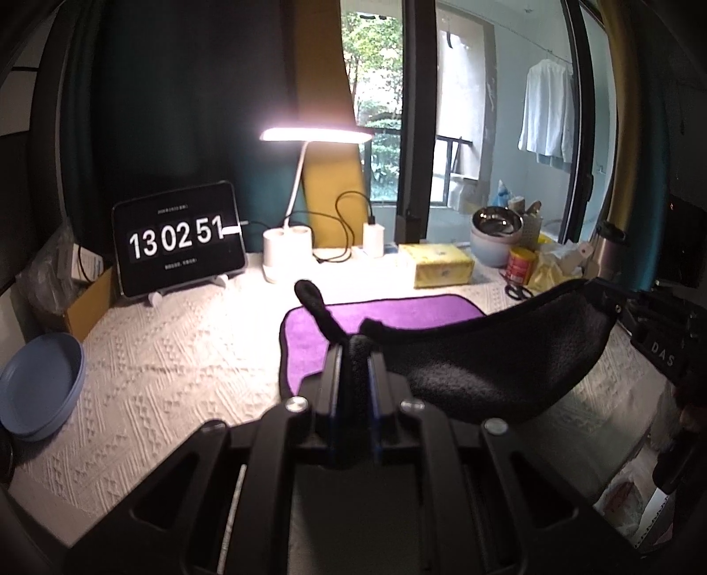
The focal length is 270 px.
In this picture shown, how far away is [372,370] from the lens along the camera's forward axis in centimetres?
9.9

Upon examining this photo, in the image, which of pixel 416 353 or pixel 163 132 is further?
pixel 163 132

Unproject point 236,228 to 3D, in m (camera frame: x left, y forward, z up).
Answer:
(0.216, 0.469, 0.109)

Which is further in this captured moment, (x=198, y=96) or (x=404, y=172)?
(x=404, y=172)

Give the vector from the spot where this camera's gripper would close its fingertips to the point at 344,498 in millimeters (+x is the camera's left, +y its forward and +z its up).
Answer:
(5, 33, -130)

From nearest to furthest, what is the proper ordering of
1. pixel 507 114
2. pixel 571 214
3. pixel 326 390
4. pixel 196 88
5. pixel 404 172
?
pixel 326 390, pixel 196 88, pixel 404 172, pixel 571 214, pixel 507 114

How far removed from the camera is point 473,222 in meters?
0.543

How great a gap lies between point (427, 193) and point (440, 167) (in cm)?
192.6

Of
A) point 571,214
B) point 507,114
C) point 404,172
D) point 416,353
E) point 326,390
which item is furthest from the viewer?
point 507,114

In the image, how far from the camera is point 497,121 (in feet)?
6.023

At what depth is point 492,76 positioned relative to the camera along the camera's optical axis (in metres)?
1.611

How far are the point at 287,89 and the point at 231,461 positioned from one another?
510 millimetres

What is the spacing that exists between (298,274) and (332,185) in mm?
183

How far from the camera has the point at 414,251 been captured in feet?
1.559

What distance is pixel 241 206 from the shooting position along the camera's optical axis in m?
0.491

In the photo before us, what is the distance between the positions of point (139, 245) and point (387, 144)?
2.342 metres

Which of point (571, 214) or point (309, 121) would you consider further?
point (571, 214)

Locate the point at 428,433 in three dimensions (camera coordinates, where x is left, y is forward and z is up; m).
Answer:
(-0.022, 0.065, -0.041)

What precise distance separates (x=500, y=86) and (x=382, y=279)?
2.475m

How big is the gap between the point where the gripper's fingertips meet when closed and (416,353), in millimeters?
34

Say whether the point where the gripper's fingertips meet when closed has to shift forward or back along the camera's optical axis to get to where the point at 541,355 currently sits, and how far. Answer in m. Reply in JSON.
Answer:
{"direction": "forward", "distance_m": 0.027}

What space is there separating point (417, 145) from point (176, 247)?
0.589 meters

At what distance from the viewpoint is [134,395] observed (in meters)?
0.214

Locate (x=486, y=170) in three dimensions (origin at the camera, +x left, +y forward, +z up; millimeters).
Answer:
(-1216, 2072, 1042)

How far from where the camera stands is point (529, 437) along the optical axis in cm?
19.2

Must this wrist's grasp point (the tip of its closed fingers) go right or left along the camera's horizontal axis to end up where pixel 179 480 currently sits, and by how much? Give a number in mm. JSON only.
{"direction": "left", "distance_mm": 45}

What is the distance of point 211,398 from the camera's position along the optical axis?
23.8cm
